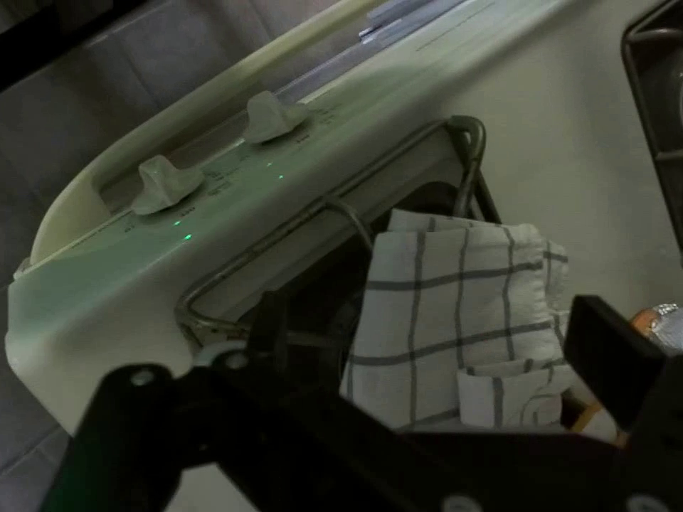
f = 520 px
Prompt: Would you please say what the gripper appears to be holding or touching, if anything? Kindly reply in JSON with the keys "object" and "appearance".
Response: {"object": "cloth", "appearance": "white with dark grid lines"}

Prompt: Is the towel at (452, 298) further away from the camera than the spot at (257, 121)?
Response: nope

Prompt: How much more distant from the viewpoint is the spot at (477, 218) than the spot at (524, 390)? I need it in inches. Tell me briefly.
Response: 3.2 inches behind.

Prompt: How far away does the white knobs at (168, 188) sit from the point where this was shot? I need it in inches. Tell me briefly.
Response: About 12.7 inches from the camera.

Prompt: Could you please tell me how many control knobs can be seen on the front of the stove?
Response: Two control knobs can be seen.

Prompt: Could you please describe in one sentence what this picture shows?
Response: A dark robot gripper is in front of a white stove, where a white cloth with dark grid lines lies partly over a burner grate.

